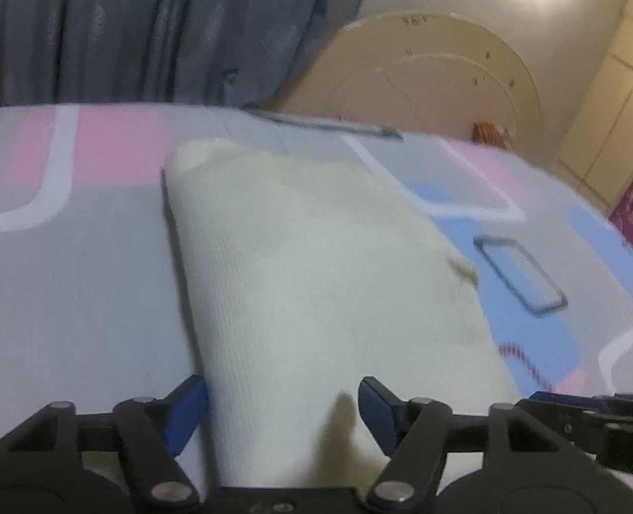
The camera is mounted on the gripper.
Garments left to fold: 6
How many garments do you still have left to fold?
6 garments
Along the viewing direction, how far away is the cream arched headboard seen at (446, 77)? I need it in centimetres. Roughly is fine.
152cm
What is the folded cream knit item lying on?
The patterned bedsheet
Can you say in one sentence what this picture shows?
A folded cream knit cloth or garment lies on a patterned bedsheet in front of my black and blue gripper jaws.
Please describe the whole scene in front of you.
I see a cream ribbed fabric item, folded up, on a sheet patterned in grey, pink, blue and white. Behind it are a dark grey-blue draped fabric and a beige board with a curved top edge. My black gripper jaws with blue pads are at the bottom of the view.
